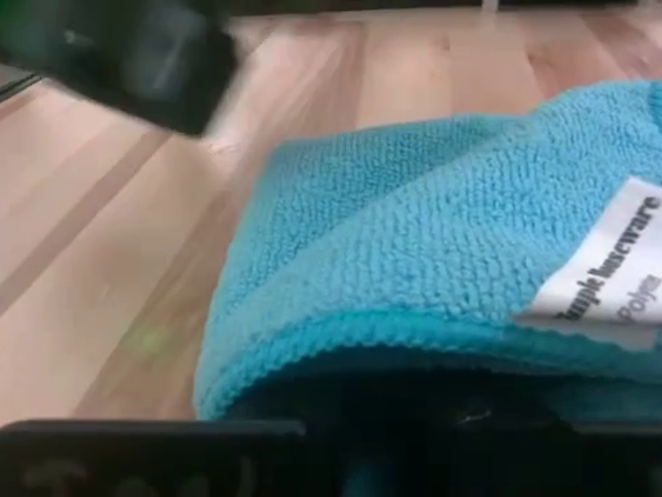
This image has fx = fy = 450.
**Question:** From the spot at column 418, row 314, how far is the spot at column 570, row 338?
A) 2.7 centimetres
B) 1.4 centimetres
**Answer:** A)

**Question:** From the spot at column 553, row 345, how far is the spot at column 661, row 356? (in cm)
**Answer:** 2.0 centimetres.

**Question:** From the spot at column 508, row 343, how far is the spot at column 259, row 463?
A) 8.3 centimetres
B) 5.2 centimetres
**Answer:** B)

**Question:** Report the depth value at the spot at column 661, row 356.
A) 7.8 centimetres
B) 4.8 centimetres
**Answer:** A)

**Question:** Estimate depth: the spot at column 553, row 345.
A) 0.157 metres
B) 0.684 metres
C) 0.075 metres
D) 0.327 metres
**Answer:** C)

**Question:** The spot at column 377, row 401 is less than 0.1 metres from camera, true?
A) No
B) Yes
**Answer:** B)

